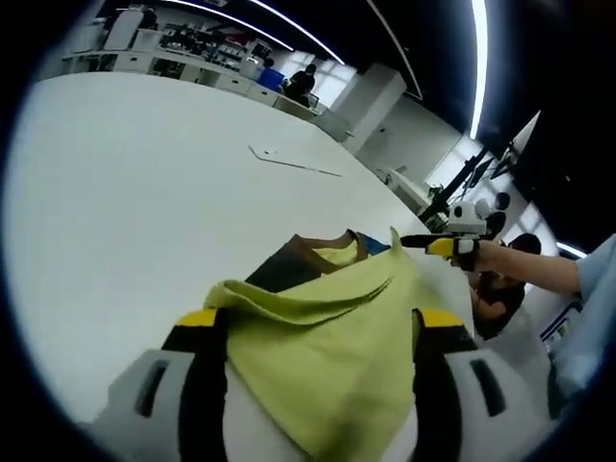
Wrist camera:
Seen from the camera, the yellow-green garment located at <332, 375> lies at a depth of 5 inches.
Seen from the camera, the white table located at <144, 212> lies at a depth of 5 inches.
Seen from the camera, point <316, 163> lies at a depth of 20 inches.
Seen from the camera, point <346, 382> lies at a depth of 5 inches.
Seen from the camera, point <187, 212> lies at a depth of 7 inches.
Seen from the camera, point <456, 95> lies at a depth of 104 inches.
